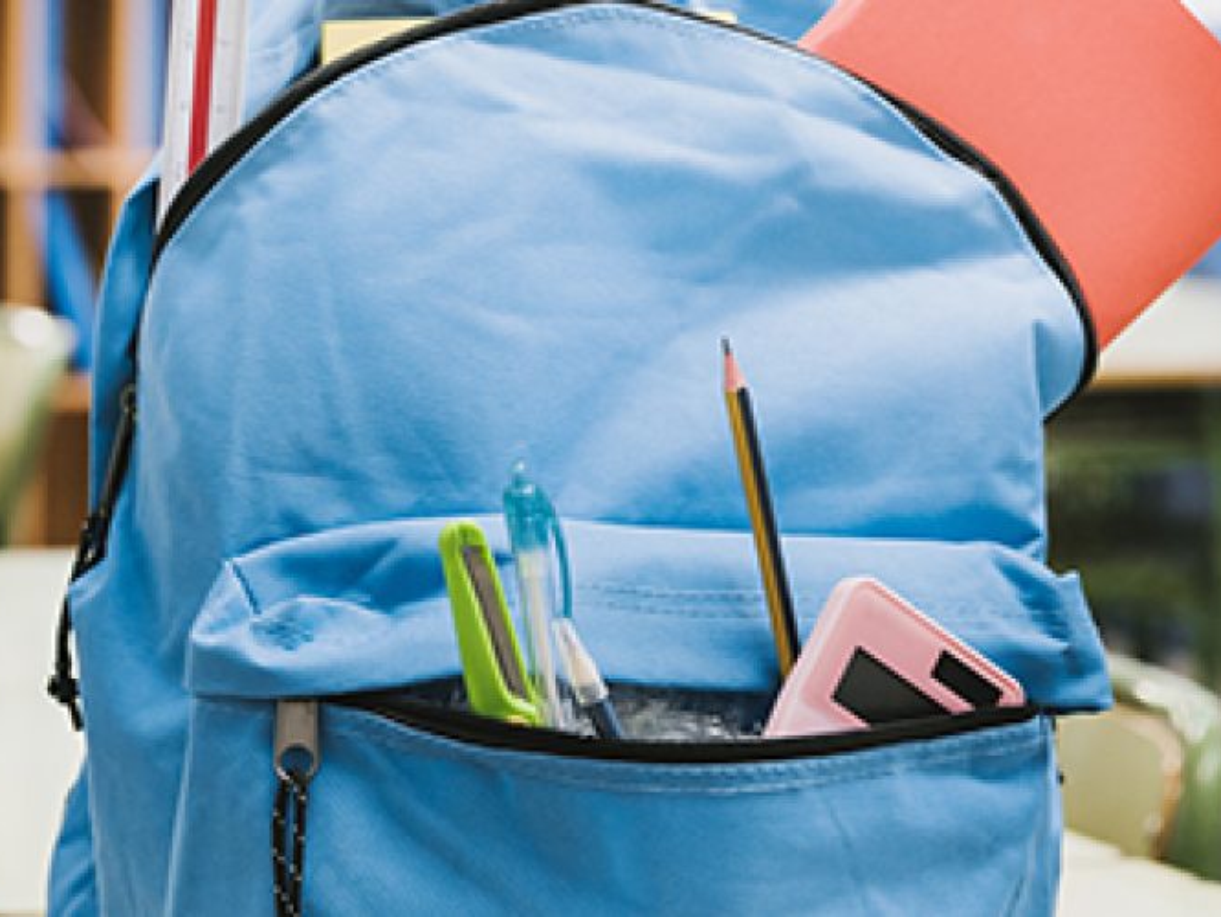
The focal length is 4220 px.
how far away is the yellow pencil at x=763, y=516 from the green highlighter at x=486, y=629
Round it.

0.1 m

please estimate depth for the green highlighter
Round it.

1.3 m

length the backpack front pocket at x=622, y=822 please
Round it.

0.3 m

